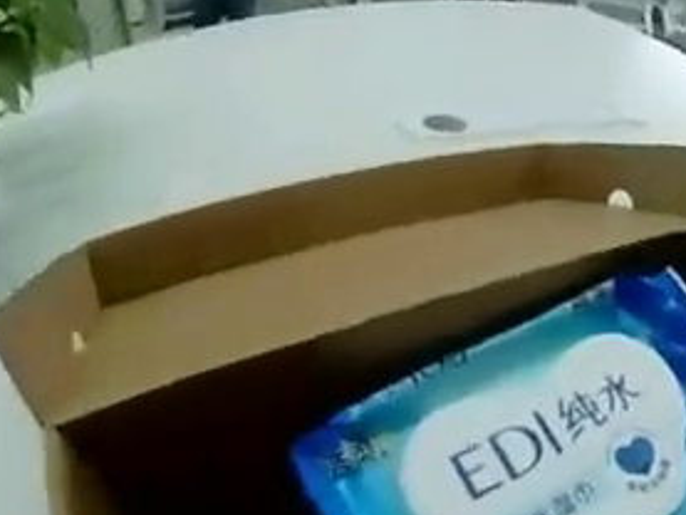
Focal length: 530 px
Q1. What's the camera depth reading for the point at column 479, row 387?
[1] 52.2 centimeters
[2] 30.0 centimeters
[3] 17.2 centimeters
[4] 9.9 centimeters
A1. [3]

Q2. What's the camera depth reading for the point at column 310, row 263?
[1] 54.7 centimeters
[2] 26.7 centimeters
A2. [2]

Q3. What's the camera depth reading for the point at column 412, row 28?
[1] 47.5 centimeters
[2] 77.4 centimeters
A3. [2]

Q4. What's the camera depth reading for the point at column 523, row 100?
[1] 279.6 centimeters
[2] 92.8 centimeters
[3] 53.5 centimeters
[4] 161.1 centimeters
A4. [3]

Q5. What's the camera depth reading for the point at column 73, row 330?
[1] 20.2 centimeters
[2] 30.7 centimeters
[3] 46.6 centimeters
A5. [1]

Q6. What's the camera depth reading for the point at column 55, row 402?
[1] 14.7 centimeters
[2] 43.6 centimeters
[3] 25.3 centimeters
A6. [1]

Q7. I need the actual distance from the point at column 412, row 28 to the point at column 479, row 387, not the on-screen one.
[1] 43.3 centimeters
[2] 73.2 centimeters
A7. [2]

Q8. How far away does the point at column 209, row 211 sit from the point where this was shot?
[1] 29.0 centimeters
[2] 48.0 centimeters
[3] 17.5 centimeters
A8. [1]

